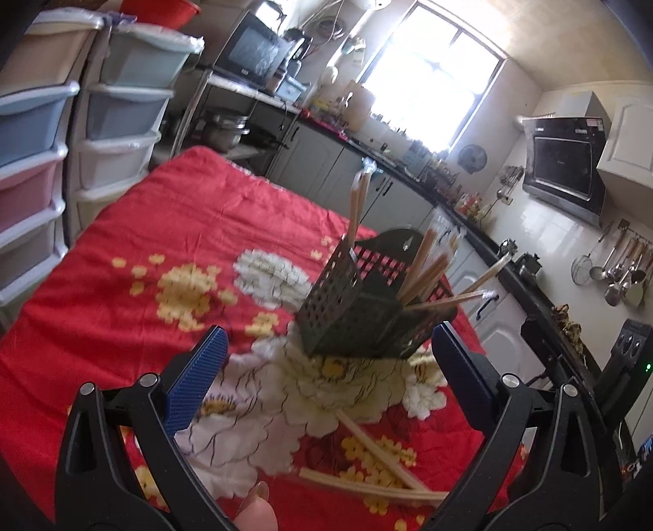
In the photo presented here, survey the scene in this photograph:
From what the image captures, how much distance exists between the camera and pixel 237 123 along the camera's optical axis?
1.015m

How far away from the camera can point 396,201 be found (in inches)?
71.54

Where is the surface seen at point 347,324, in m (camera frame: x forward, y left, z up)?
(0.243, -0.021, -0.063)

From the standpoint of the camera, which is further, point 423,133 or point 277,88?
point 423,133

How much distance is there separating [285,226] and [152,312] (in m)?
0.308

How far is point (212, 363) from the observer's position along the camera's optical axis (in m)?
0.094

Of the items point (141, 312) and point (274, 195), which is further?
point (274, 195)

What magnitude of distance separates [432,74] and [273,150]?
179.7cm

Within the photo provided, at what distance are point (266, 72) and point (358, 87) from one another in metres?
1.402

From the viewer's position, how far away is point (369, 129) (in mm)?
2115

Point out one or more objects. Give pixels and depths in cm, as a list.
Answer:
- red floral cloth (143,228): 25.7 cm

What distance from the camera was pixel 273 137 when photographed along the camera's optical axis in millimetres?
1612

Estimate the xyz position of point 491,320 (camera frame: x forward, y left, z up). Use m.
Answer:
(0.741, -0.590, -0.211)

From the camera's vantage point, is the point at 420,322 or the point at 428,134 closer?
the point at 420,322

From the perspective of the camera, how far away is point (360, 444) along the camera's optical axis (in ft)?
0.652

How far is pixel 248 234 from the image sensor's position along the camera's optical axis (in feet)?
1.257

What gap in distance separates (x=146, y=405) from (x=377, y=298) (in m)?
0.208

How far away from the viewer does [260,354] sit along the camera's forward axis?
22.2 centimetres
